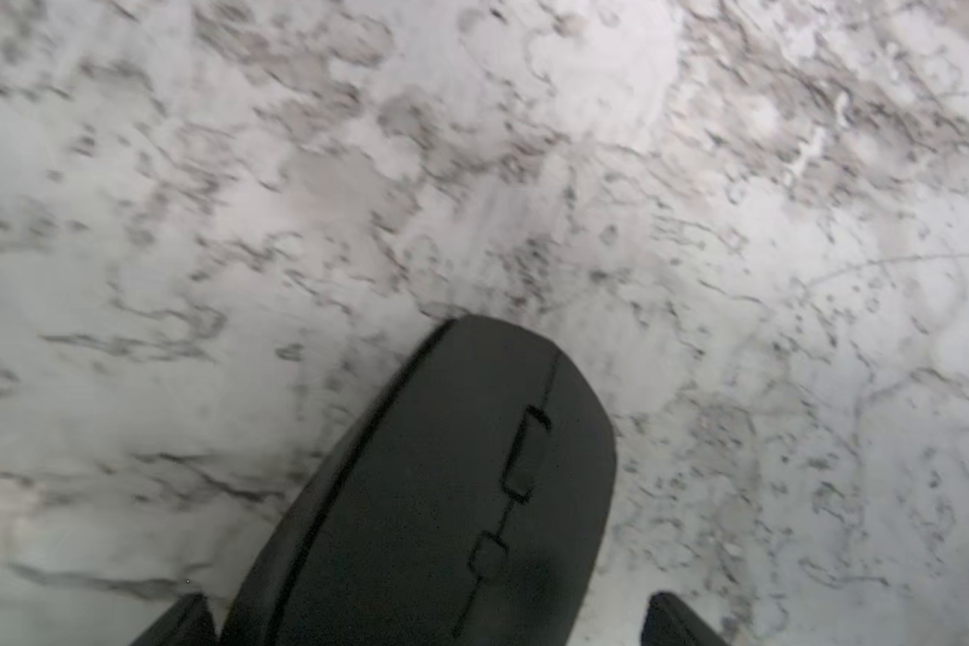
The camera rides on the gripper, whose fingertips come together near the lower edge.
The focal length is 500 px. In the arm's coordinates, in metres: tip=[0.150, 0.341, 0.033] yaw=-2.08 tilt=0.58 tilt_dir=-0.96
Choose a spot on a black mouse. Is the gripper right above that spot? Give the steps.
Black mouse: pixel (411, 594)
Going straight down, the gripper lands at: (441, 633)
Offset right in the image ≈ -0.007 m
Offset up in the image ≈ 0.010 m
Image right, in the arm's axes = (cos(yaw), sin(yaw)) = (cos(-2.08), sin(-2.08)) = (-0.487, -0.873)
Image up, in the arm's axes = (-sin(yaw), cos(yaw)) = (0.873, -0.487)
Move = offset right · image right + offset up · image up = -0.007 · (-0.487, -0.873) + 0.010 · (0.873, -0.487) = (0.012, 0.001) m
New position = tip + move = (0.150, 0.341) + (0.012, 0.001) = (0.162, 0.342) m
Length of the move = √(0.012² + 0.001²) = 0.012 m
Lined up (within 0.02 m)? 0.012 < 0.02, so yes
